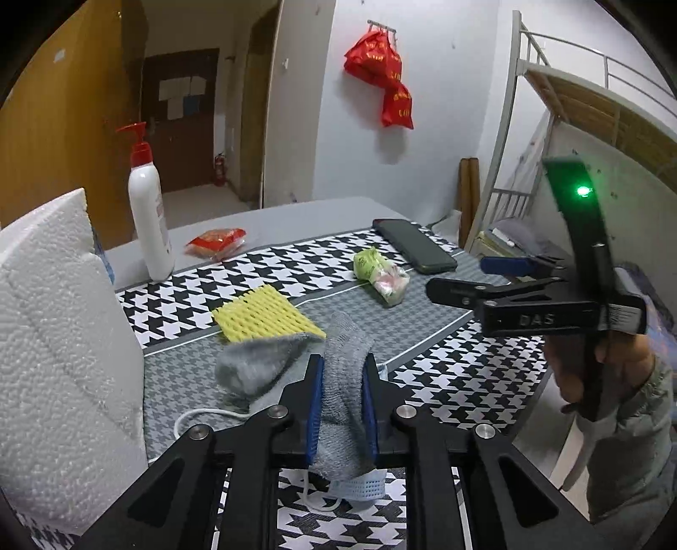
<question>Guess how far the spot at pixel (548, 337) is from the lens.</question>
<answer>The camera is 0.145 m from the spot at pixel (548, 337).</answer>
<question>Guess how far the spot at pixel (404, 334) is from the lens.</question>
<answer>The camera is 0.258 m from the spot at pixel (404, 334).</answer>
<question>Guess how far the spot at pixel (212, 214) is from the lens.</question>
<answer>The camera is 2.292 m from the spot at pixel (212, 214).</answer>
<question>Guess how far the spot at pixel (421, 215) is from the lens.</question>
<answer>The camera is 1.935 m from the spot at pixel (421, 215).</answer>
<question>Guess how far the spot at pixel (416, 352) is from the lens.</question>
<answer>The camera is 0.239 m from the spot at pixel (416, 352).</answer>
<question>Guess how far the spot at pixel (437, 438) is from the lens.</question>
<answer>The camera is 0.063 m from the spot at pixel (437, 438).</answer>
